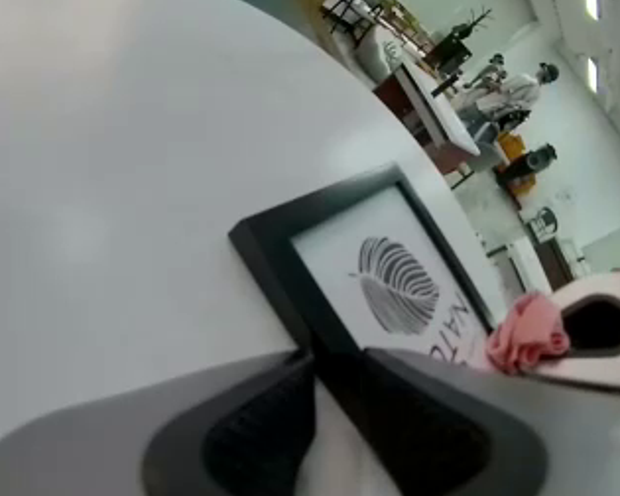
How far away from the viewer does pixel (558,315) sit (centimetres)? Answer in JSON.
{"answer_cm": 17}
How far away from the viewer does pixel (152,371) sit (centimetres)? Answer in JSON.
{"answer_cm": 8}
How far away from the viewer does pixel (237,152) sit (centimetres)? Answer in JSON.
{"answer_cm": 14}
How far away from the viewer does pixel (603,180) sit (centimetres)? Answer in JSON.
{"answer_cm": 328}
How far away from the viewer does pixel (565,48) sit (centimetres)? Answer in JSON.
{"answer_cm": 309}
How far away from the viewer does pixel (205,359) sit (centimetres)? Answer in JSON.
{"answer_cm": 9}
